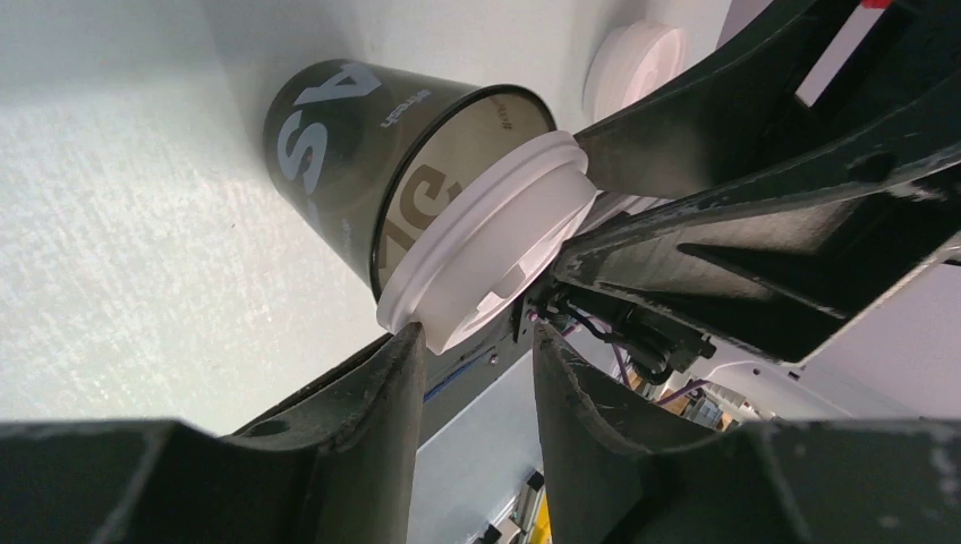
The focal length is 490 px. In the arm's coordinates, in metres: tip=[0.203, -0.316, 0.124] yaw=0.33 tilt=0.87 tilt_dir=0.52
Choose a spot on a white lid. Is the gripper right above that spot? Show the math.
White lid: at (487, 244)
Going straight down, the gripper lands at: (270, 195)
Gap right in the picture ≈ 0.002 m
Gap up in the picture ≈ 0.035 m (measured parallel to the ground, though from here the point appears below the landing spot)
Picture right, in the arm's axes = (cos(yaw), sin(yaw)) = (cos(0.33), sin(0.33)) = (0.946, 0.324)
Picture up, in the arm's axes = (-sin(yaw), cos(yaw)) = (-0.324, 0.946)
Move = gap right × picture right + gap up × picture up = 0.002 × (0.946, 0.324) + 0.035 × (-0.324, 0.946) = (-0.009, 0.034) m
Target = tip + move = (0.203, -0.316) + (-0.009, 0.034) = (0.194, -0.282) m
Distance to move = √((-0.009)² + 0.034²) = 0.035 m
Lined up (within 0.02 m)? 0.035 ≥ 0.02, so no
